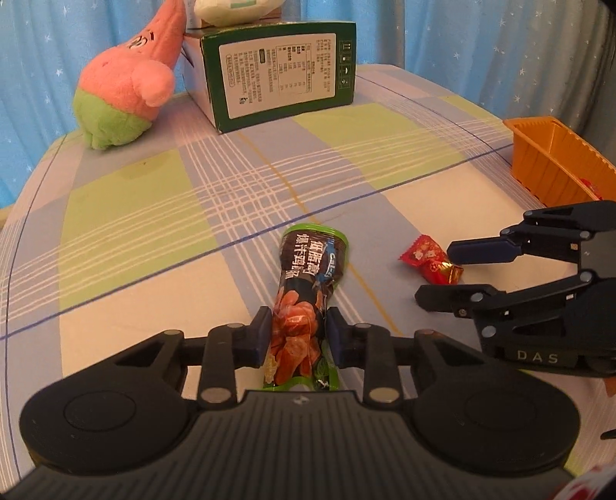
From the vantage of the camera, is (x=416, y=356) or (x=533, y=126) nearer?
(x=416, y=356)

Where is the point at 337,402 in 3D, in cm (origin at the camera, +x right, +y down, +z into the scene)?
(0.9, 3.6, 5.8)

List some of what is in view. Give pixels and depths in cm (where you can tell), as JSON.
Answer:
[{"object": "checked tablecloth", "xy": [153, 215], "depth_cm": 22.8}, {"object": "orange basket", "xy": [546, 165]}, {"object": "red candy", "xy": [423, 253], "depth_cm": 18.3}, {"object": "long snack pack", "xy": [308, 269], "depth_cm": 16.5}]

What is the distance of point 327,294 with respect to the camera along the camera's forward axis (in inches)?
6.33

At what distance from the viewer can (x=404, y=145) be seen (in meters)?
0.303

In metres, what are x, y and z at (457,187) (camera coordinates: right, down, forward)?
(0.159, -0.057, 0.257)

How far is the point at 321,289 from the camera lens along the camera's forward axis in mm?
158

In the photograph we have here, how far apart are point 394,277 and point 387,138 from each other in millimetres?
197

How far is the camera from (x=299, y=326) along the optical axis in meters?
0.132

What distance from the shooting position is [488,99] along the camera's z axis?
0.751 meters

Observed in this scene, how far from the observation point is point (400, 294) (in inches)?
7.09

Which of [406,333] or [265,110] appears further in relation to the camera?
[265,110]

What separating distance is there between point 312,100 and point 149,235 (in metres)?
0.262

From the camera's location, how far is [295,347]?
0.127 m

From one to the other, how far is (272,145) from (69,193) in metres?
0.251

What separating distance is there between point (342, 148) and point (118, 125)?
0.904 feet

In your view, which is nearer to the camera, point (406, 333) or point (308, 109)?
point (406, 333)

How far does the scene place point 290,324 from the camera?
13.3cm
